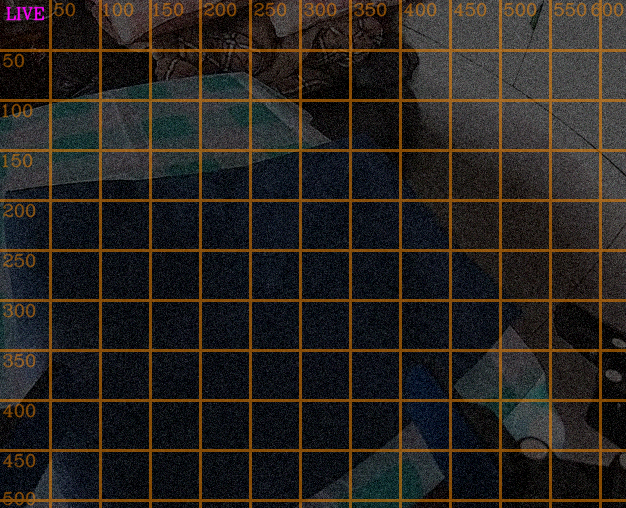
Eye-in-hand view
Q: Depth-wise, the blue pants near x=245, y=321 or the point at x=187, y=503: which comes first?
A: the point at x=187, y=503
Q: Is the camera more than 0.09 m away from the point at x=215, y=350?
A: yes
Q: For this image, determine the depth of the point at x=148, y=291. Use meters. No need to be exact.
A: 0.24 m
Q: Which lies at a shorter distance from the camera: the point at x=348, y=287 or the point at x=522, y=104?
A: the point at x=348, y=287
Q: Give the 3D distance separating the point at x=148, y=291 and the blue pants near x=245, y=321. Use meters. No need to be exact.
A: 0.07 m
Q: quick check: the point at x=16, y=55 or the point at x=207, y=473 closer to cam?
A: the point at x=207, y=473
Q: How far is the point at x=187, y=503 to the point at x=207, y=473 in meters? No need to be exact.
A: 0.02 m
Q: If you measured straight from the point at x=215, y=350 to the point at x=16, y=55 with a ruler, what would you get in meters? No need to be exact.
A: 1.07 m
